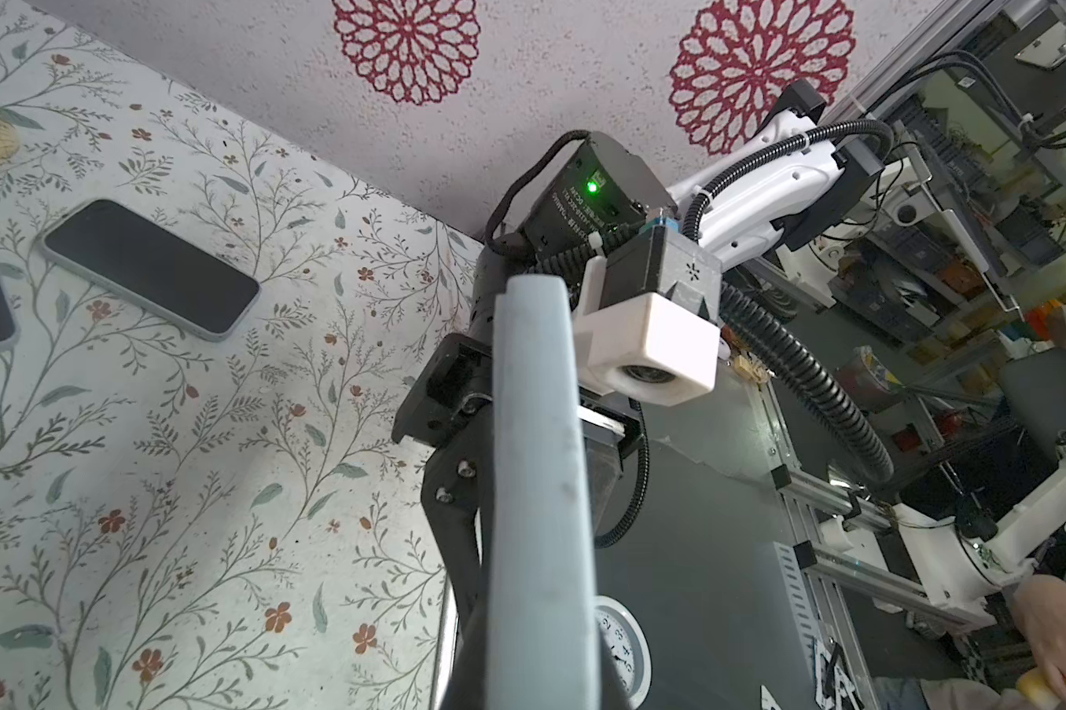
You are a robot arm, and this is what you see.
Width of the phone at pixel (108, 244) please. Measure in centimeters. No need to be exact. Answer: 7
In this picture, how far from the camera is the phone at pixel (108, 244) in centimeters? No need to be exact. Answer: 44
